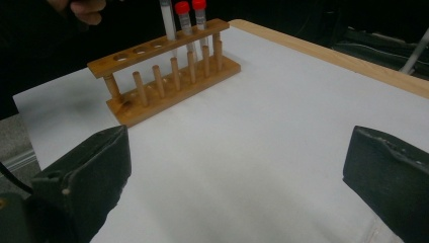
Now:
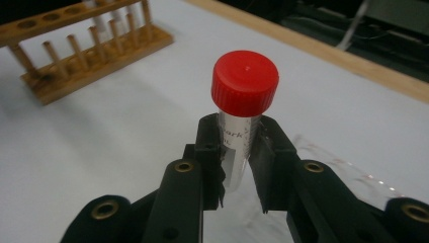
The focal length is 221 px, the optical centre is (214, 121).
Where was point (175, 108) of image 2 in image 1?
[249, 139]
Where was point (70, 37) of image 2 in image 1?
[154, 68]
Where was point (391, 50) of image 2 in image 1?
out of view
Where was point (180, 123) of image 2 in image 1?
[256, 154]
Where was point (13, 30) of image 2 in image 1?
[111, 62]
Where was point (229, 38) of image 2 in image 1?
[296, 68]
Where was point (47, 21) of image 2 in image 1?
[136, 54]
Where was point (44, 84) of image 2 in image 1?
[126, 109]
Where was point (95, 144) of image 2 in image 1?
[173, 171]
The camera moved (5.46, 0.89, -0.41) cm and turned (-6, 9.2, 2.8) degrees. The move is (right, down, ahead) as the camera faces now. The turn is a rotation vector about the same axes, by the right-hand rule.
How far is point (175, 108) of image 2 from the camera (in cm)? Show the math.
Match in image 1: (249, 139)
Lens distortion: small
Corrected for the turn = (249, 139) rotated by (6, -9.2, -2.8) degrees = (213, 115)
Shift in x = 213 − 175 = 38 px
Pixels from centre = 213 − 214 = -1 px
Depth = (focal length × move right − pixels from centre × move ahead) / shift = (221 × 5.46 − (-1) × (-0.41)) / 38 = (1206.66 − 0.41) / 38 = 1206.25 / 38 = 31.7 cm
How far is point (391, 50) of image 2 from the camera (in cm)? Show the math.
Match in image 1: out of view, so can't triangulate
Depth by eye ≈ 158.6 cm
